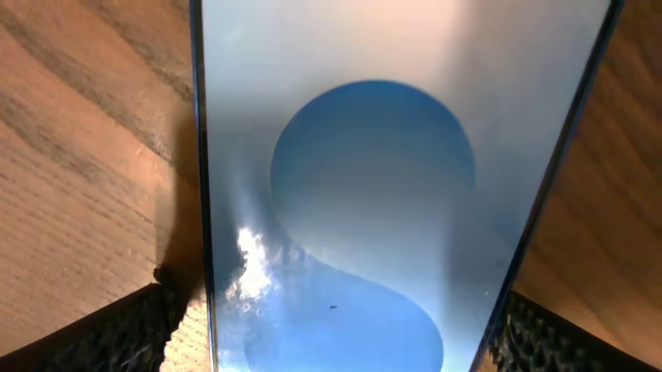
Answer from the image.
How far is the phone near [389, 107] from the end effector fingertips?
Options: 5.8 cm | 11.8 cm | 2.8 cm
5.8 cm
